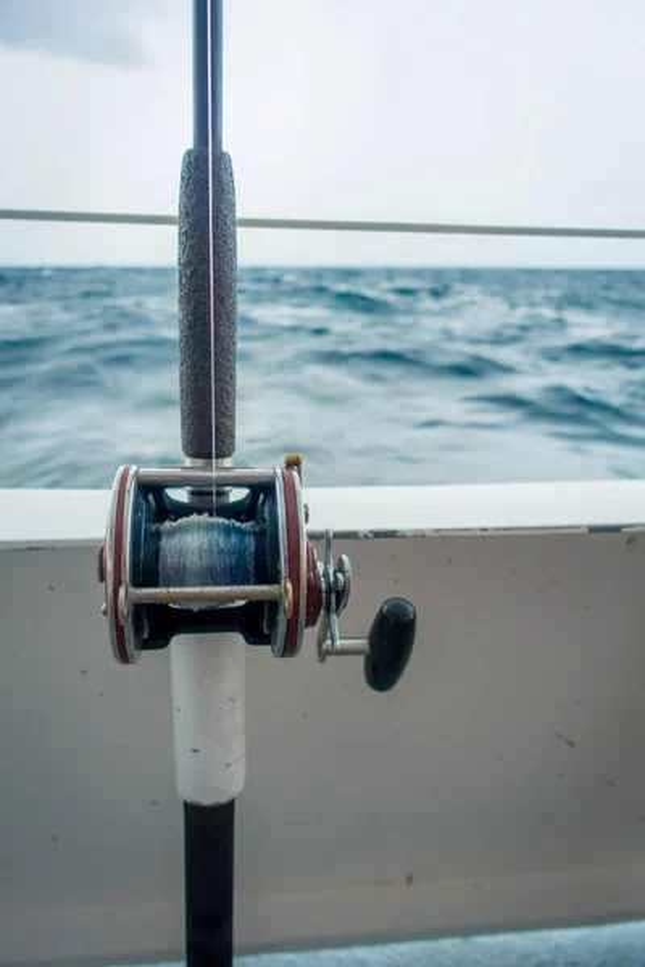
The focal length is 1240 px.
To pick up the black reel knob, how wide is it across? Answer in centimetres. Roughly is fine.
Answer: 2cm
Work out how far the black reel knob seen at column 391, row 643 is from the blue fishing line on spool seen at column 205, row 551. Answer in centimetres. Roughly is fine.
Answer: 11cm
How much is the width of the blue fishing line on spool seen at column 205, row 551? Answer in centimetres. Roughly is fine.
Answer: 4cm
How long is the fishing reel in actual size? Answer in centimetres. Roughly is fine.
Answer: 15cm
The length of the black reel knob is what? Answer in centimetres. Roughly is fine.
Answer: 5cm
